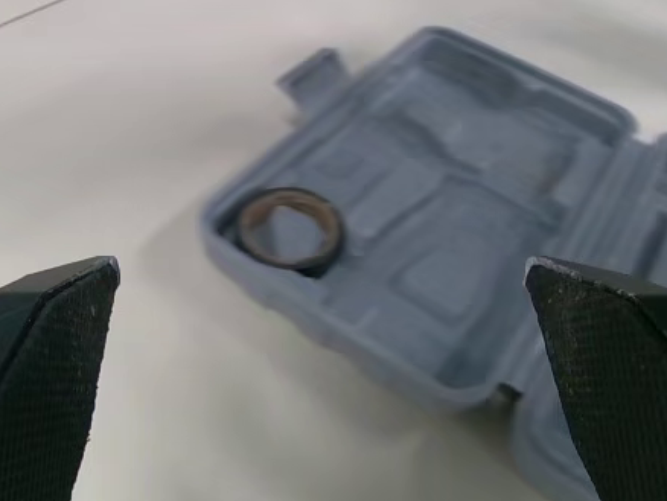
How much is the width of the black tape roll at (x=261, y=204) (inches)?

Maybe 1.7 inches.

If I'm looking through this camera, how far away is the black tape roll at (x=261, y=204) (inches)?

Estimated at 9.5 inches.

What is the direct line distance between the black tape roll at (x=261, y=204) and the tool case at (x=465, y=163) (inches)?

About 3.9 inches, straight-line.

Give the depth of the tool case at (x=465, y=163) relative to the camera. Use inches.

The camera is 10.7 inches from the tool case at (x=465, y=163).

